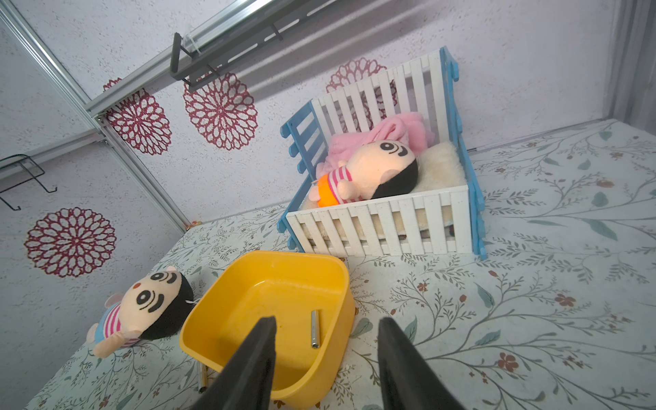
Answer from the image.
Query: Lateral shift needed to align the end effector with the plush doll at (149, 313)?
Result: Left by 0.299 m.
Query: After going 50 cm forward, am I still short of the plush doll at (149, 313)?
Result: No.
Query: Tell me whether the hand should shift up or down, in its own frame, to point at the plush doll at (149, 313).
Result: Down.
